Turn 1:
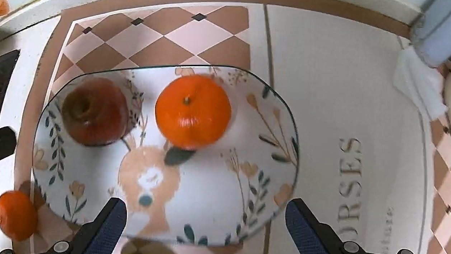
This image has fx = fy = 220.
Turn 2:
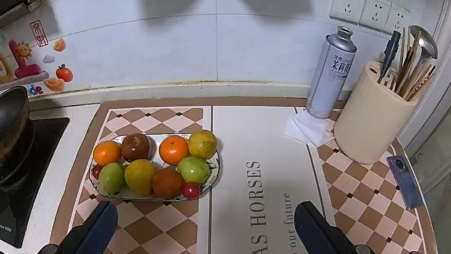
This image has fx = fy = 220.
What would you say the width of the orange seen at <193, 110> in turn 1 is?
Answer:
About 6.0cm
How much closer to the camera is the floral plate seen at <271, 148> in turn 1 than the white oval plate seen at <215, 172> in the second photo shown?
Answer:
23.1cm
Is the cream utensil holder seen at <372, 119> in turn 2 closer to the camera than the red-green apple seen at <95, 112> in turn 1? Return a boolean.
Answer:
False
